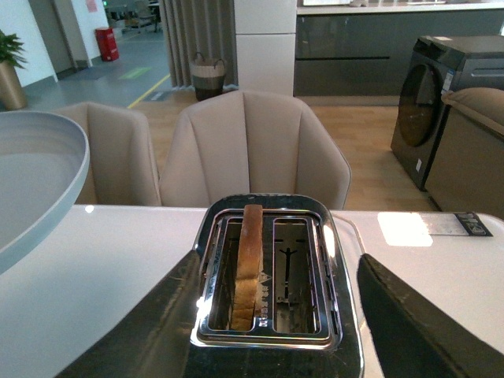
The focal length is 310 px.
The bread is how far from the camera?
266 mm
What lateral correction lines the TCP up with the plate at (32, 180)?
185 mm to the left
The bread, left of the hand or right of it?
left
Looking at the wrist camera feed, what's the up/down separation between the chrome-topped toaster and the gripper's pointing line?
146 mm down
